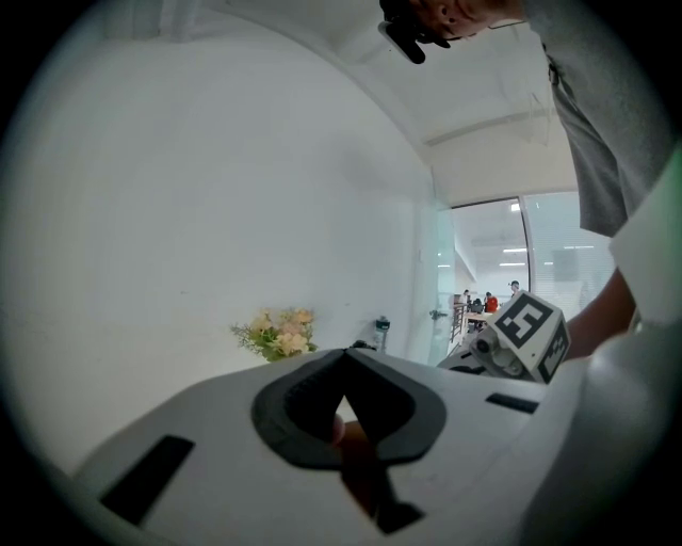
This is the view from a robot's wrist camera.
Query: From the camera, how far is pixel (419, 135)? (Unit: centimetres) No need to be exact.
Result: 158 cm.
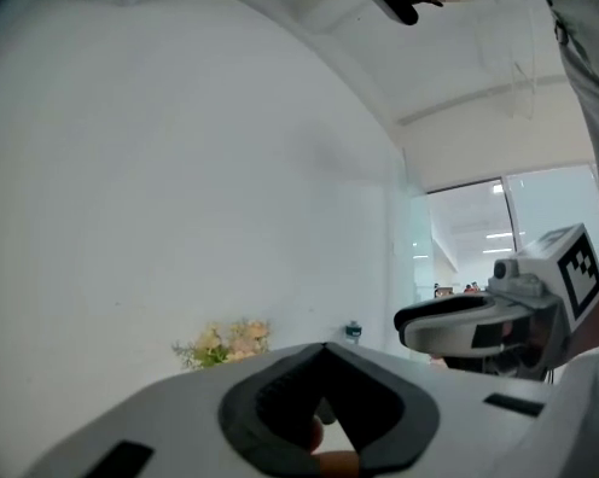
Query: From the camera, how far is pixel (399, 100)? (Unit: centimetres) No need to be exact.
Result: 158 cm.
